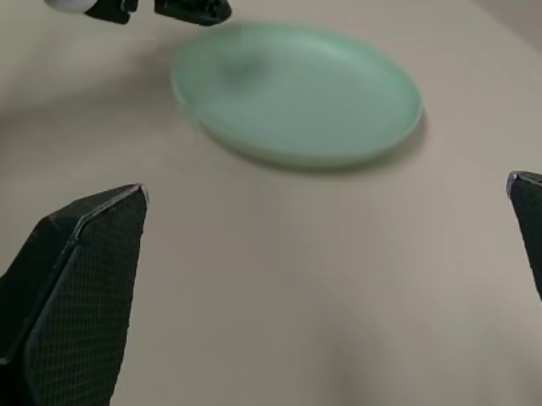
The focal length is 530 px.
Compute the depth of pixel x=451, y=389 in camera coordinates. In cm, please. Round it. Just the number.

25

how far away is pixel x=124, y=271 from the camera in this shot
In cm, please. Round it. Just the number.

9

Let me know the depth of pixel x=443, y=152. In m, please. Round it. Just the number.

0.39

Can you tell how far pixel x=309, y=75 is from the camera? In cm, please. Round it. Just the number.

45

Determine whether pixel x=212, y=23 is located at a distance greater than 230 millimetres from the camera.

yep

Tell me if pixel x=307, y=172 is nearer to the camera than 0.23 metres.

nope

